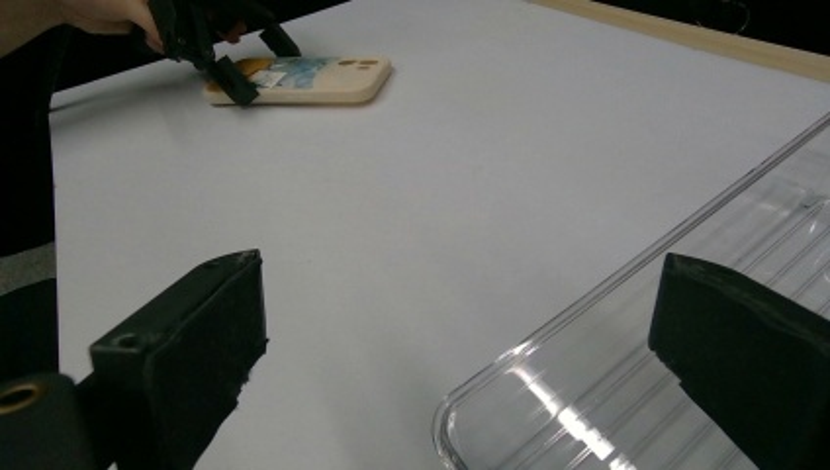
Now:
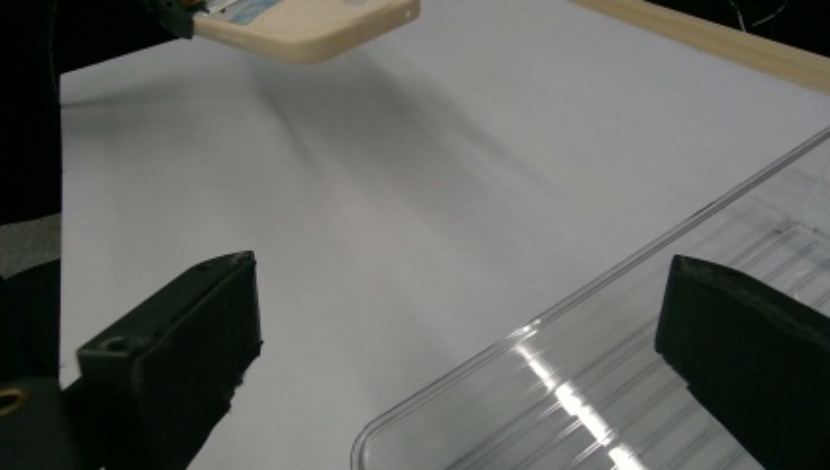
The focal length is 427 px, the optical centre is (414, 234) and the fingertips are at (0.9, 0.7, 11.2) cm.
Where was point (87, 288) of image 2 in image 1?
[84, 298]
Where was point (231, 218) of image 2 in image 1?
[233, 222]
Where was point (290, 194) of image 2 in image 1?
[296, 198]
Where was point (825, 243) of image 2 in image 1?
out of view
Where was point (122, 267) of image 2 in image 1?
[121, 274]
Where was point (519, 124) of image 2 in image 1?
[521, 124]
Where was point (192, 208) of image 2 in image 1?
[191, 213]
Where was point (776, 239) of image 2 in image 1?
[804, 214]
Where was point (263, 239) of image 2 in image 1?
[265, 243]
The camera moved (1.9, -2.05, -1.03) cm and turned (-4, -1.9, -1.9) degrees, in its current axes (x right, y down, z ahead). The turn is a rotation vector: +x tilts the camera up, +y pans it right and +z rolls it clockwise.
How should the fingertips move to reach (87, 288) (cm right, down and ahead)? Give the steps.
Match in image 1: (84, 298)
Lens distortion: small
Without the rotation = (84, 298) rotated by (4, 1.9, 1.9) degrees = (107, 256)
Disparity in y = 256 - 288 = -32 px
Pixels from centre = 256 - 234 = 22 px
Depth = (focal length × move down - pixels from centre × move ahead) / disparity = (427 × (-2.05) - 22 × (-1.03)) / (-32) = (-875.35 - (-22.66)) / (-32) = -852.69 / (-32) = 26.6 cm
Right of the camera ≈ -20.6 cm
Down from the camera ≈ 3.4 cm
From the fingertips = (right, down, depth) - fingertips = (-20.6, 3.4, 26.6) - (0.9, 0.7, 11.2) = (-21.5, 2.7, 15.4) cm
Is that point where the fingertips would close? no
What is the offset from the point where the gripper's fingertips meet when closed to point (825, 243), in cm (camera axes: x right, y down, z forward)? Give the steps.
Match in image 1: out of view, so can't triangulate
Depth by eye ≈ 21.0 cm
Right of the camera ≈ 20.4 cm
Down from the camera ≈ 0.5 cm
From the fingertips = (right, down, depth) - fingertips = (20.4, 0.5, 21.0) - (0.9, 0.7, 11.2) = (19.5, -0.2, 9.8) cm
Is that point where the fingertips would close? no
